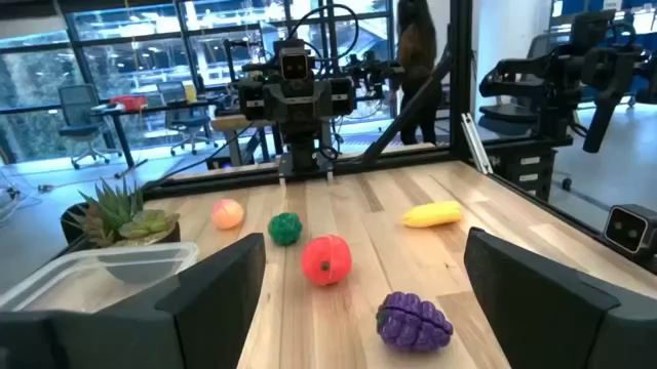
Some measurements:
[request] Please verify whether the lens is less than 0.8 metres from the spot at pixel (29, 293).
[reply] Yes.
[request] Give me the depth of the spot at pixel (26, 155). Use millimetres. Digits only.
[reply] 3981
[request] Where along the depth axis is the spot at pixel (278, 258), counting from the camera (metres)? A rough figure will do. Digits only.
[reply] 0.46
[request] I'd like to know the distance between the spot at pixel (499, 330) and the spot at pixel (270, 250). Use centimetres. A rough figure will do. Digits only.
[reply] 42
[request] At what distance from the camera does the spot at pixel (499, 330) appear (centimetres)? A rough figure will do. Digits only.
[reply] 9
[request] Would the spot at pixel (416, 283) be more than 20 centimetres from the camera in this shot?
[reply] Yes.
